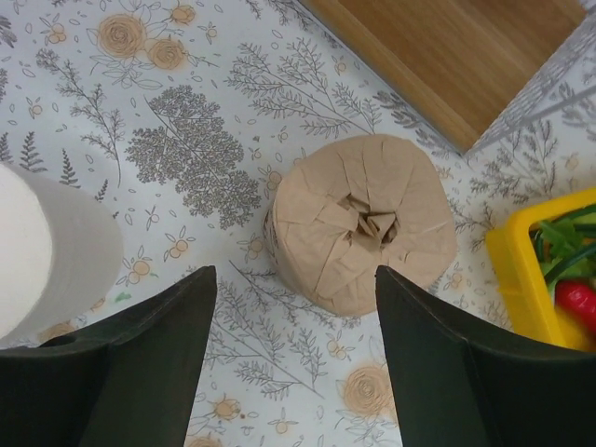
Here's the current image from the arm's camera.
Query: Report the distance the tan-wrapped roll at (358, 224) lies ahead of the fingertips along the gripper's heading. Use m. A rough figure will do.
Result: 0.06 metres more.
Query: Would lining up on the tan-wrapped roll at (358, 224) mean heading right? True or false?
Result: true
